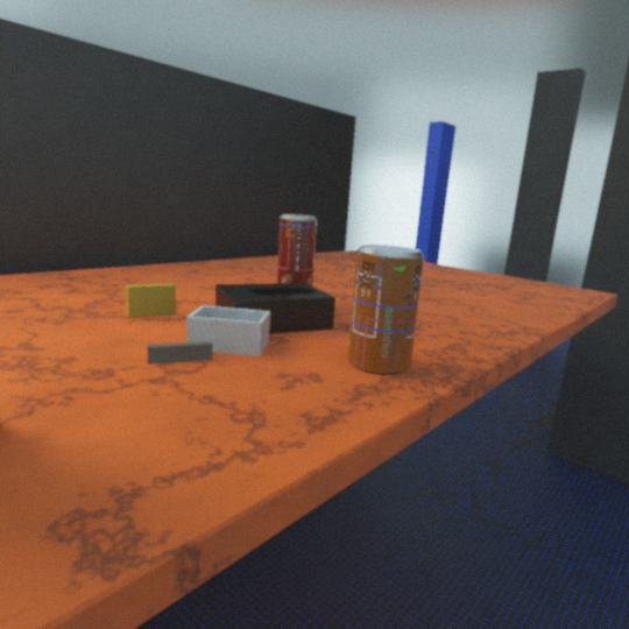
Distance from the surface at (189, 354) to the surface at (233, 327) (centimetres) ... 5.2
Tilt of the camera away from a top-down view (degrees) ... 75
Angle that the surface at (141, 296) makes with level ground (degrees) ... 90
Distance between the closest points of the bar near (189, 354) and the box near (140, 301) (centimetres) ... 15.9
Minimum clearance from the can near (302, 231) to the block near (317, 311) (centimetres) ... 0.8
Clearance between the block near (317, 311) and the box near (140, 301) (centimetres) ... 4.9
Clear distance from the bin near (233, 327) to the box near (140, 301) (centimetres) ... 9.8
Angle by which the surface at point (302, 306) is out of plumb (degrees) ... 0
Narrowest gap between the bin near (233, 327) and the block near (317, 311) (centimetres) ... 0.6
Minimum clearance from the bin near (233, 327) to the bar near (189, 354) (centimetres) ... 1.5
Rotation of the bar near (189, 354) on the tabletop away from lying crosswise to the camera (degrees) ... 21
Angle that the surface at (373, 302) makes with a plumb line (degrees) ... 0
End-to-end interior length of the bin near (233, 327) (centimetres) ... 7.1
